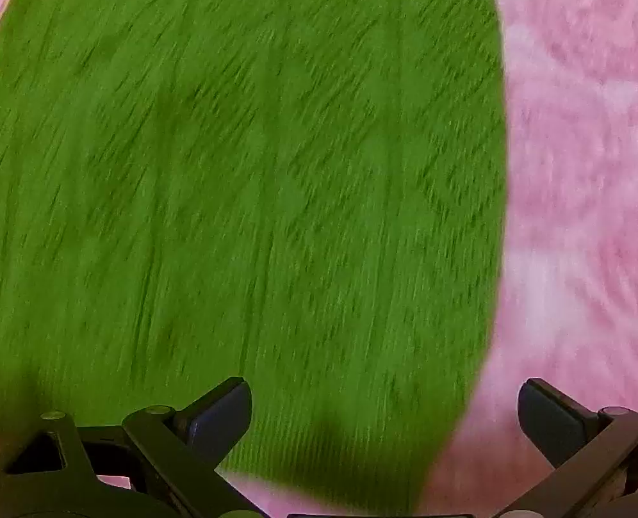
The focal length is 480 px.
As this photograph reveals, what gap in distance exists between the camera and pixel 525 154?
0.264 metres

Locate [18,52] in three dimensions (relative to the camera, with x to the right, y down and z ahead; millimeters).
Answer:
(-265, -176, 326)

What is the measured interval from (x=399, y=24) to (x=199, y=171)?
6.16 inches

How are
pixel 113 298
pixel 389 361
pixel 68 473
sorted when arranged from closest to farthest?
pixel 68 473, pixel 389 361, pixel 113 298

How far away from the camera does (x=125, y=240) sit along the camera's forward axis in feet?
0.937

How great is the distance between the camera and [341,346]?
25.4 centimetres

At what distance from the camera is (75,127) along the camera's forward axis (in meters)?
0.300

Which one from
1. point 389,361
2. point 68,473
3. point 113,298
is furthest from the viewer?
point 113,298

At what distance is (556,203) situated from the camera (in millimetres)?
257

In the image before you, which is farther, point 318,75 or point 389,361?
point 318,75

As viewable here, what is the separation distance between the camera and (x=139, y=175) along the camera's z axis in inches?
11.42

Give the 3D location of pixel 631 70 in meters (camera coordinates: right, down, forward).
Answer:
(0.206, -0.132, 0.255)

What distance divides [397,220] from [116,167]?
0.184 meters

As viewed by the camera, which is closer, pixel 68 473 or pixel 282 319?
pixel 68 473

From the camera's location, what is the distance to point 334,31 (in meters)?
0.284

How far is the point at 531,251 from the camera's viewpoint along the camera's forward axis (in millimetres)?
257

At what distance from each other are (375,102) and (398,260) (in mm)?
96

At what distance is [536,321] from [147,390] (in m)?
0.229

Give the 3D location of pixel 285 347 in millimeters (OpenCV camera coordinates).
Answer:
(-19, 48, 258)

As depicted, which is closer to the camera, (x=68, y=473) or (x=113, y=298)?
(x=68, y=473)

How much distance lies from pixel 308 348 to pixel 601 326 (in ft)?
0.559

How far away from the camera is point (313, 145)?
27.5cm

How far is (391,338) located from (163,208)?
6.23 inches
